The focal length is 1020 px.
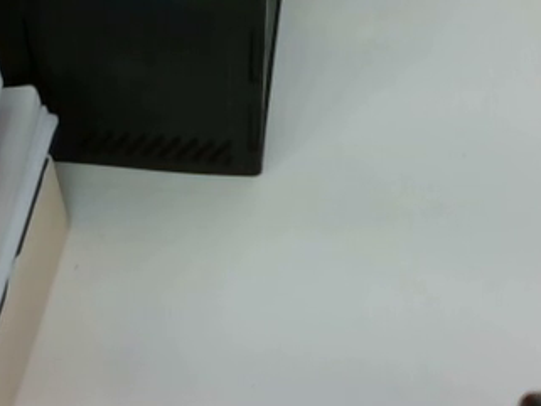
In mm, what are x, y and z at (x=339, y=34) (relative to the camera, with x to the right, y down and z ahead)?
(30, -75, 457)

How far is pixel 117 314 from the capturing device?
0.362 meters

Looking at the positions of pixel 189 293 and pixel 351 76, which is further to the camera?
pixel 351 76

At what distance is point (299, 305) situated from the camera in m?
0.366

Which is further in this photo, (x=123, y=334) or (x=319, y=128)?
(x=319, y=128)

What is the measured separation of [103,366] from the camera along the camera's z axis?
0.349m

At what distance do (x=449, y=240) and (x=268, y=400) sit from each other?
0.095 metres

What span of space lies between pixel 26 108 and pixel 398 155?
0.489 feet

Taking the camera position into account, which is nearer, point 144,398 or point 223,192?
point 144,398

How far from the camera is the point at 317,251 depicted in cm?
38.1

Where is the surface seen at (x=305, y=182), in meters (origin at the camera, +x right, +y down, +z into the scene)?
(0.014, -0.008, 0.403)

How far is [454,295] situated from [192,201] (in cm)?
10.3

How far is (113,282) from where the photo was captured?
371mm

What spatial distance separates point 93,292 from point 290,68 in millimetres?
139

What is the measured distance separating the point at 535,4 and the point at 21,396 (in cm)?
28.5

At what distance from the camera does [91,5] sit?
0.339 metres

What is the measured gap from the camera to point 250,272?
14.78 inches

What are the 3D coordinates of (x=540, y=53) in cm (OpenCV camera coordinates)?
(11.4, -6.4, 45.1)

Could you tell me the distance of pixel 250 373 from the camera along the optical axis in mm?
349

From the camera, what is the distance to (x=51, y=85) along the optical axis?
1.220 feet

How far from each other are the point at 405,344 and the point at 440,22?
0.169 metres
